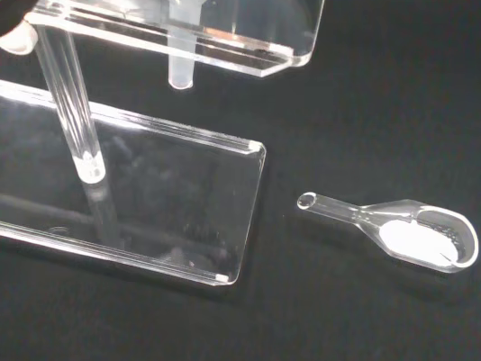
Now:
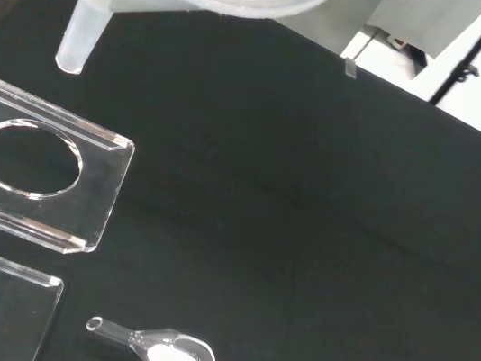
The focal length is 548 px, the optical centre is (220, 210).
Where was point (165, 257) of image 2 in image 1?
[390, 108]
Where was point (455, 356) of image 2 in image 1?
out of view
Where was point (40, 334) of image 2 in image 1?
[248, 214]
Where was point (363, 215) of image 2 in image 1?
out of view
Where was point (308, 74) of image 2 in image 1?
out of view
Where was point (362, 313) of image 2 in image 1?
out of view
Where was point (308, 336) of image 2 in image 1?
out of view
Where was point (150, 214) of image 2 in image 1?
[366, 54]
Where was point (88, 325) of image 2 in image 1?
[300, 203]
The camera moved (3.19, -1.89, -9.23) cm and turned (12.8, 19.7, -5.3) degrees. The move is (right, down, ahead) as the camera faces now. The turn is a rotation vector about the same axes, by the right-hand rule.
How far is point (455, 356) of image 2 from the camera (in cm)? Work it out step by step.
In image 1: out of view, so can't triangulate
Estimated depth ≈ 58.7 cm
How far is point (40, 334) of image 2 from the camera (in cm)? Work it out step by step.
In image 1: (248, 214)
Lens distortion: small
Without the rotation = (248, 214) rotated by (-12.8, -19.7, 5.3) degrees = (46, 336)
Parallax in x = 46 - 40 = 6 px, too small to triangulate
Estimated depth ≈ 40.2 cm
